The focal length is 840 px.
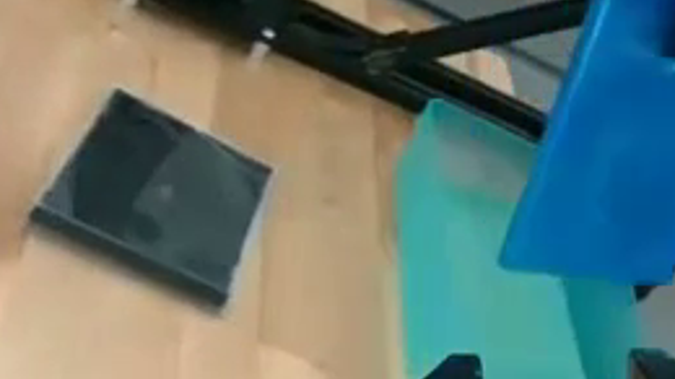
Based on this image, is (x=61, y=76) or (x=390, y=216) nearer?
(x=61, y=76)

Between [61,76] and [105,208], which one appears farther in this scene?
[61,76]

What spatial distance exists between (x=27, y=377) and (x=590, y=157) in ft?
1.045

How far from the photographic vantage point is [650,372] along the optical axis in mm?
91

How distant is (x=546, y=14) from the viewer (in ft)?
2.375

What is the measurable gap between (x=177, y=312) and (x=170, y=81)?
0.209m

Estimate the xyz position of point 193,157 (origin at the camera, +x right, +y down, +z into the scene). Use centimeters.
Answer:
(-9.7, -2.1, 60.2)

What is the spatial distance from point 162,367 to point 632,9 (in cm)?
32.6

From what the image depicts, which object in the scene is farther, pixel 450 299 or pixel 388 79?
pixel 388 79

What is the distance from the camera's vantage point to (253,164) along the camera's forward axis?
0.626 metres

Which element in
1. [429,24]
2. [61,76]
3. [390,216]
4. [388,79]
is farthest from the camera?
[429,24]

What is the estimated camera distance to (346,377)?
54.5 centimetres

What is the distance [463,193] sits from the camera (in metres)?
0.743

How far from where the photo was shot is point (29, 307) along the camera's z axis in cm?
47.3

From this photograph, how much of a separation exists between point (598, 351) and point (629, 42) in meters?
0.298

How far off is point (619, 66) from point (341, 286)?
25.2 cm

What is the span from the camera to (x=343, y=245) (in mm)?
628

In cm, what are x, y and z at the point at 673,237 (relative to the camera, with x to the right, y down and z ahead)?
(20.6, 2.9, 49.3)

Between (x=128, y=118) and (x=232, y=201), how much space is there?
8.9cm

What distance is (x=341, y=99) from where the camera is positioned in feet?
2.469

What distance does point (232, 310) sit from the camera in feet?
1.761

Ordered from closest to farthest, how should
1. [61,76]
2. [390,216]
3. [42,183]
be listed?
[42,183]
[61,76]
[390,216]

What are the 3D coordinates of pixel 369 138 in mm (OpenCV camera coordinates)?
(30, -43, 733)
